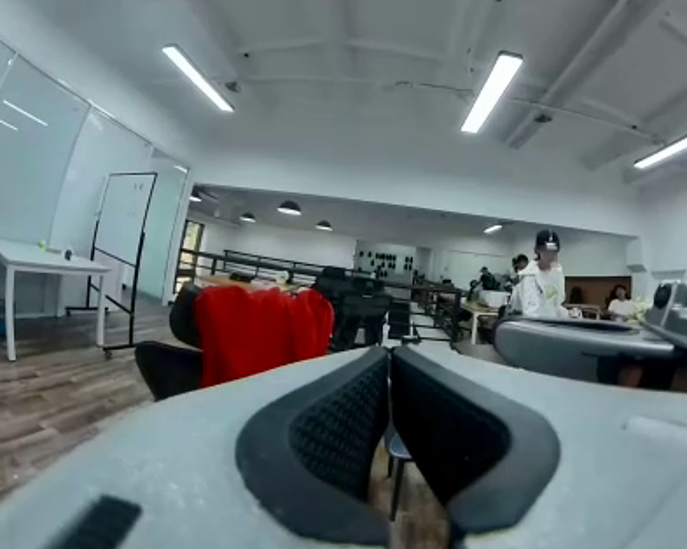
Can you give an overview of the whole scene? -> This is a large white room with long ceiling lights, a wood-look floor and a white table and a framed board on the left. Red fabric is draped over something dark near the middle, and dark railings run behind it. A person in a cap and white top stands on the right, with other people further back.
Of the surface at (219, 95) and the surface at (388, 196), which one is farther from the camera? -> The surface at (388, 196)
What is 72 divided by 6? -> It's 12.
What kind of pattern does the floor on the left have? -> The floor has a wood-grain plank pattern.
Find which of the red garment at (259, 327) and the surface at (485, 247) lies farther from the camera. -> The surface at (485, 247)
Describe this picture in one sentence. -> A wide-angle view from a gripper shows its dark jaws over a pale surface in a bright indoor workspace with a few people in the background.
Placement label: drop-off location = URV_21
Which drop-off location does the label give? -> The label gives the drop-off location as URV_21.
